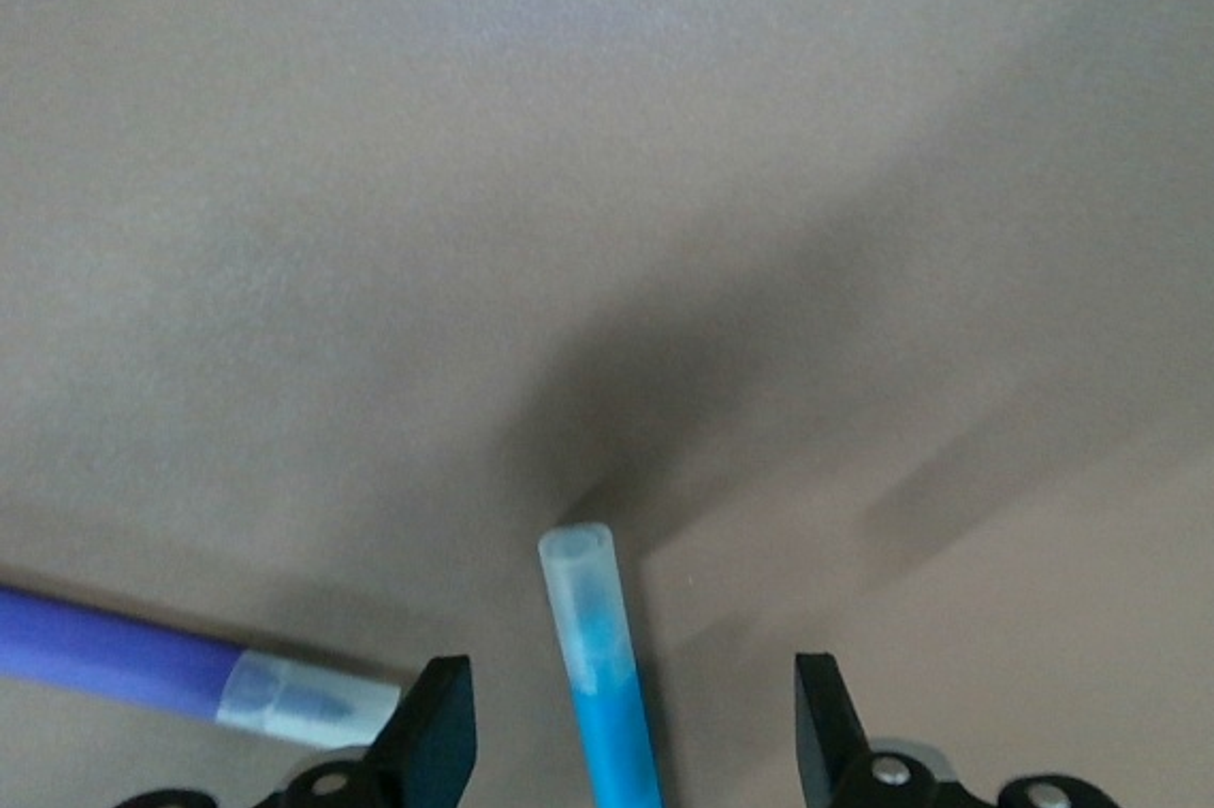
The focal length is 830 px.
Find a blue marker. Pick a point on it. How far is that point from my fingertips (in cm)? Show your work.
Where the fingertips would meet: at (633, 689), depth: about 16.4 cm
Blue marker: at (577, 555), depth: about 17.5 cm
Forward = object depth - fingertip depth = 17.5 - 16.4 = 1.1 cm
Right of the fingertips: about -1.3 cm
Down from the fingertips: about -2.5 cm
Total distance = sqrt(forward^2 + right^2 + down^2) = sqrt(1.1^2 + (-1.3)^2 + (-2.5)^2) = 3.0 cm
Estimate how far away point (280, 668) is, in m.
0.18
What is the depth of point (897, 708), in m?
0.20
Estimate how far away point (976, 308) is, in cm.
16.3
